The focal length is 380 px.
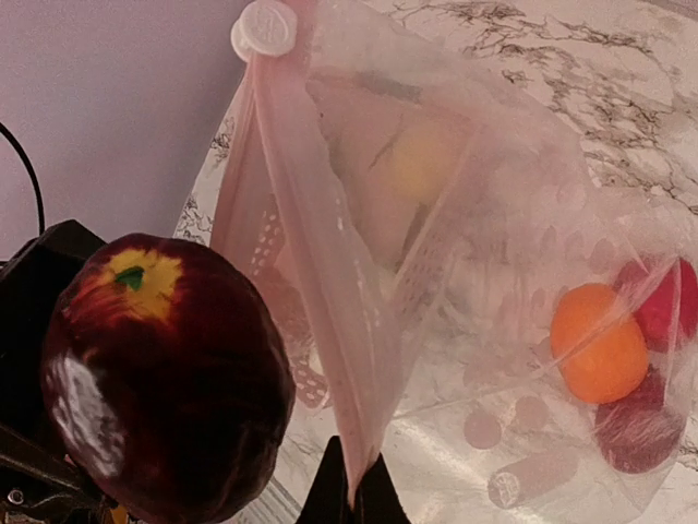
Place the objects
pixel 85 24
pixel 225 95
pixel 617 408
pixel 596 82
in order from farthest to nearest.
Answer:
pixel 225 95 → pixel 85 24 → pixel 596 82 → pixel 617 408

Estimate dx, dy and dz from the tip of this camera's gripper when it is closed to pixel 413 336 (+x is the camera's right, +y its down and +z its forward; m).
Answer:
(0.065, 0.018, 0.235)

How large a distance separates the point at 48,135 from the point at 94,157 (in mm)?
94

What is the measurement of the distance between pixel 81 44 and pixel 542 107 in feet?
2.135

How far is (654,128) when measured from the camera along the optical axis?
23.7 cm

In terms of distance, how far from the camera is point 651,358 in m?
0.212

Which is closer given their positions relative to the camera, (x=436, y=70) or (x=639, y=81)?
(x=639, y=81)

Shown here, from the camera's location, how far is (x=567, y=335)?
0.793 ft

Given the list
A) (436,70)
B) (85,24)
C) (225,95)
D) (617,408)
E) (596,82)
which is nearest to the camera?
(617,408)

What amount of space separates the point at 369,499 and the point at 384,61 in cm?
40.2

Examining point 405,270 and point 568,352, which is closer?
point 568,352

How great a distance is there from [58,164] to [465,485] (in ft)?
2.364

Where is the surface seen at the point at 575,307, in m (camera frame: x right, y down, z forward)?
(0.175, 0.036, 0.241)

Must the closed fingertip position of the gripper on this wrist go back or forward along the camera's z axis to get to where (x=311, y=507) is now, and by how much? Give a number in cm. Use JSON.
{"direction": "back", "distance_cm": 2.9}

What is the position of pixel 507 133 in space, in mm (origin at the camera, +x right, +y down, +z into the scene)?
(152, -114, 307)

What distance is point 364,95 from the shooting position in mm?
350

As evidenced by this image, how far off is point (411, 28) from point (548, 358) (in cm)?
39.6

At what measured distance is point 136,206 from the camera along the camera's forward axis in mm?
637

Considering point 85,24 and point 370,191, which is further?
point 85,24

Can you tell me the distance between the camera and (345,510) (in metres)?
0.066

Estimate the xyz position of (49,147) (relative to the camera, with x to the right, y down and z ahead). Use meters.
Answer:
(-0.478, -0.182, 0.473)

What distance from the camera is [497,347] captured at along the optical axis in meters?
0.294

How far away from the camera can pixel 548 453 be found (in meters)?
0.255

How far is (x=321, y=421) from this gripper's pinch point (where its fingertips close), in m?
0.342

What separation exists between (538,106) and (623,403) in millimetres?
272

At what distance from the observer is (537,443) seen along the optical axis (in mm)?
261

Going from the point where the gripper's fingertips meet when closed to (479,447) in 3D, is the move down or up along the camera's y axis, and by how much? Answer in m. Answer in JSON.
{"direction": "down", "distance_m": 0.113}
